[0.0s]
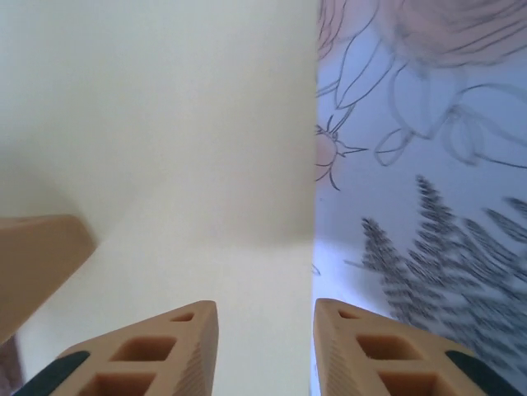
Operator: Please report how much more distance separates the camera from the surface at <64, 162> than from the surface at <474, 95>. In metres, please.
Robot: 0.085 metres
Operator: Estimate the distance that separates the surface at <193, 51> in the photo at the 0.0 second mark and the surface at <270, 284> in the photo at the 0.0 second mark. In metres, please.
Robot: 0.090 metres
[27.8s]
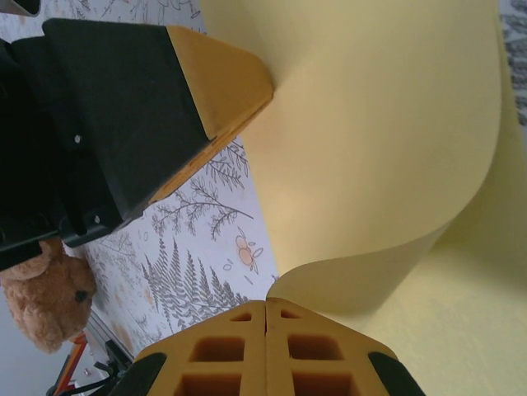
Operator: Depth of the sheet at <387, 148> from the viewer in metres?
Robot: 0.100 metres
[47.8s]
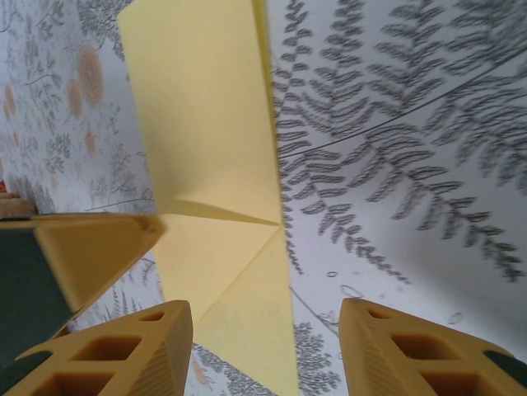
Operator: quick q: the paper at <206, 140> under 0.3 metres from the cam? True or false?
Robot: True
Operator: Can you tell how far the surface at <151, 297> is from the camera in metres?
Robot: 0.246 metres
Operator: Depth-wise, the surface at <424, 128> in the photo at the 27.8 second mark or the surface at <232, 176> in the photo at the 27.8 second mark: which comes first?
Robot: The surface at <424, 128> in the photo at the 27.8 second mark
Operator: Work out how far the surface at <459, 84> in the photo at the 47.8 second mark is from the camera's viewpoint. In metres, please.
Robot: 0.081 metres
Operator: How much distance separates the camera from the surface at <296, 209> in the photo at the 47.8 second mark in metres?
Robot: 0.127 metres
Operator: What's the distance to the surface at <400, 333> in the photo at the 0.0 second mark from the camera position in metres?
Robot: 0.071 metres
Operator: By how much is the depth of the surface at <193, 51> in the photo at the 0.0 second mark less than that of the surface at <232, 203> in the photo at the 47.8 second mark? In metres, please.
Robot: 0.036 metres
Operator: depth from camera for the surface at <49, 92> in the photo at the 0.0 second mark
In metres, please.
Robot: 0.147 metres
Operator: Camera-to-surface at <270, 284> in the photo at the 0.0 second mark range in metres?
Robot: 0.123 metres
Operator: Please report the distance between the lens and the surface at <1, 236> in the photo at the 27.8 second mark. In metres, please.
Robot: 0.085 metres
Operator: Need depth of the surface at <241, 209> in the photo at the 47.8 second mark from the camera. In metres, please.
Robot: 0.148 metres
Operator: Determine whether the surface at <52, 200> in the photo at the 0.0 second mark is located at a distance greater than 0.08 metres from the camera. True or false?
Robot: True
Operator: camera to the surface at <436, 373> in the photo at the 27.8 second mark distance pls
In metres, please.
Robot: 0.110 metres
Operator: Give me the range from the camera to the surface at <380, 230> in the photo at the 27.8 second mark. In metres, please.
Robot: 0.110 metres
